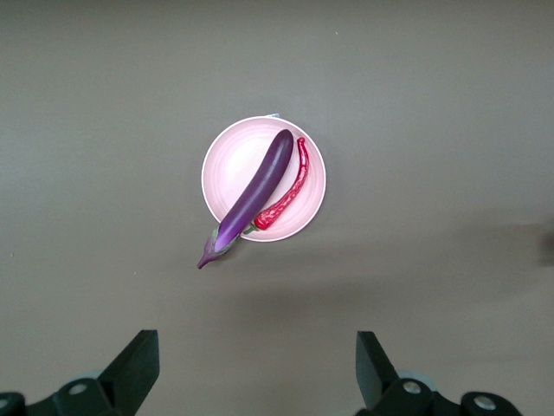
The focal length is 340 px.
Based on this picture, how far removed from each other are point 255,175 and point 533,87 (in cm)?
45.7

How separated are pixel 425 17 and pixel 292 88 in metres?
0.234

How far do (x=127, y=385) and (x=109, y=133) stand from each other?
53.4 centimetres

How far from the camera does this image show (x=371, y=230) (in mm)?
554

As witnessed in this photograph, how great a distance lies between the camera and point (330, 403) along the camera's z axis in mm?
581

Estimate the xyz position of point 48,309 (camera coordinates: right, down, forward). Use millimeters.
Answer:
(-412, 175, 593)

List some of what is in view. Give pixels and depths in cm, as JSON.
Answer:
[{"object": "eggplant", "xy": [255, 191], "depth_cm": 51.2}]

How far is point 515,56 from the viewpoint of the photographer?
1.704 ft

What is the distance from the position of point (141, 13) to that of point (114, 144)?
21.6 centimetres

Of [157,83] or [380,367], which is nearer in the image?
[380,367]

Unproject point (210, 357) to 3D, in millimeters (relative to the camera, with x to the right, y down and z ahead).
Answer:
(-121, 256, 587)

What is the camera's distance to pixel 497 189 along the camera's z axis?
53.8 cm

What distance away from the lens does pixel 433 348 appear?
565 mm

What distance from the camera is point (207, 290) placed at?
1.891 ft

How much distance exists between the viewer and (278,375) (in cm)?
58.3

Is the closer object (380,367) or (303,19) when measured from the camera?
(380,367)

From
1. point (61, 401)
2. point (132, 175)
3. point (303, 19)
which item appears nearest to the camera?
point (61, 401)

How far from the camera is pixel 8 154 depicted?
22.49 inches
